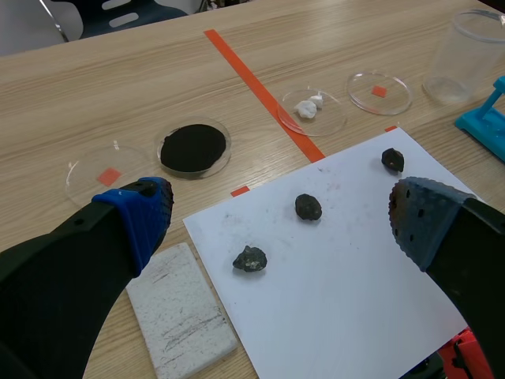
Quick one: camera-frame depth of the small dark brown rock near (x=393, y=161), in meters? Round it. About 0.35m.
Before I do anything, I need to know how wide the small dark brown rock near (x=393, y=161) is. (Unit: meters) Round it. I'd put it at 0.03m.
